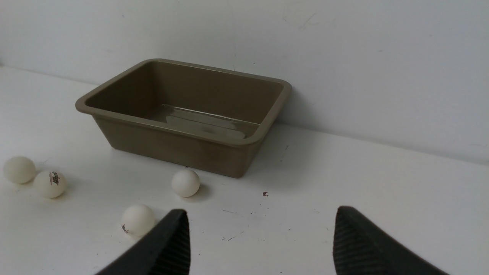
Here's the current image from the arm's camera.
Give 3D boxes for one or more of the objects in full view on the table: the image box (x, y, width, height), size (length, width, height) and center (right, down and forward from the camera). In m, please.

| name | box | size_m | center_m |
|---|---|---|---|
| white ping pong ball | [172, 169, 28, 28] | [0.038, 0.027, 0.036] | [-0.085, 0.073, 0.507] |

